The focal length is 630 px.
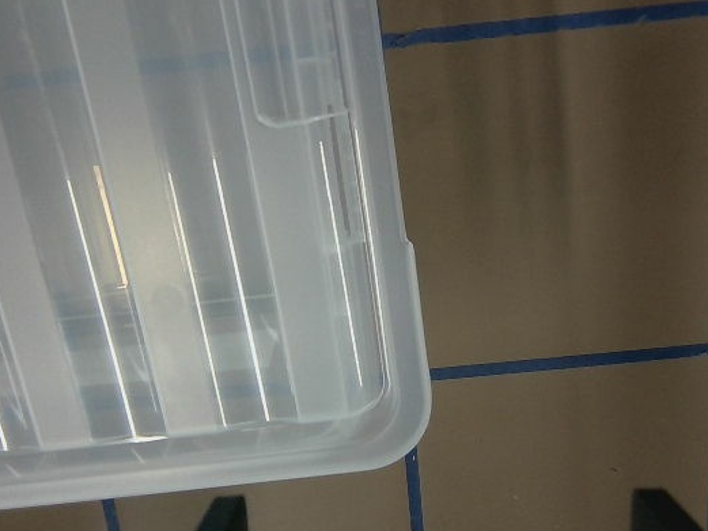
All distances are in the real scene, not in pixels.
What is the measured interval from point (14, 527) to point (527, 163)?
496 millimetres

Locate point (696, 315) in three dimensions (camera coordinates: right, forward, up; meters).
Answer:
(0.252, 0.447, -0.037)

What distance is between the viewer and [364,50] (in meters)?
0.247

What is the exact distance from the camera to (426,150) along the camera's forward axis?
431 millimetres

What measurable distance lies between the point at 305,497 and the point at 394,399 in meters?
0.259

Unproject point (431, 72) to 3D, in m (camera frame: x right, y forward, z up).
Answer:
(0.052, 0.418, 0.129)

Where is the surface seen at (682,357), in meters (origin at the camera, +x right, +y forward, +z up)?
(0.247, 0.455, -0.069)

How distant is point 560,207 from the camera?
435 mm

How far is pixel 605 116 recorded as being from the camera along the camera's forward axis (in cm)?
41.8

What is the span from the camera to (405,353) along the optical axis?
0.273 metres

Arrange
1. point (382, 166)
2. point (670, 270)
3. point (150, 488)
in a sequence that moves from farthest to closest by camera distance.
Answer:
point (670, 270)
point (150, 488)
point (382, 166)

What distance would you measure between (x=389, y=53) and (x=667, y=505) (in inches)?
13.71

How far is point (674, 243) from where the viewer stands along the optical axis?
1.429 feet

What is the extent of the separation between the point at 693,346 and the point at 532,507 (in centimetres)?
17.8

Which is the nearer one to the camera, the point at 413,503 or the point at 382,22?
the point at 382,22

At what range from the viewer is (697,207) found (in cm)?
42.8

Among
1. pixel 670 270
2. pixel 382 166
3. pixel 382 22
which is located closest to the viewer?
pixel 382 166

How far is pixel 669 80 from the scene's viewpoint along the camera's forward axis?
1.345ft

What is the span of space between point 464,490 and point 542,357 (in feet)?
0.414

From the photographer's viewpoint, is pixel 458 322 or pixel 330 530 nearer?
pixel 458 322

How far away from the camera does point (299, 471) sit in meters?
0.291

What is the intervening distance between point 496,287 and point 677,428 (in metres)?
0.184

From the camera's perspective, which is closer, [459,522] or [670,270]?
[670,270]
